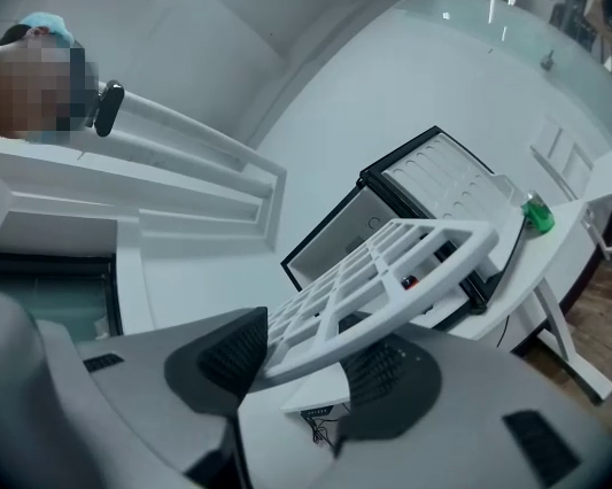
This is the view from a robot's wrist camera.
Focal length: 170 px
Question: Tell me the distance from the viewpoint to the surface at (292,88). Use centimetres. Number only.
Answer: 138.2

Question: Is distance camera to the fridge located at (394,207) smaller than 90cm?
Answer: yep

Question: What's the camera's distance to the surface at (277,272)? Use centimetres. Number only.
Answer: 126.4

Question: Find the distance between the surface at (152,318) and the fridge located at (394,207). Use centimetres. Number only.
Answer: 88.4

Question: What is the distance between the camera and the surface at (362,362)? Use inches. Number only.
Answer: 3.1

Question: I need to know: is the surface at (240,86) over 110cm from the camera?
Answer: yep

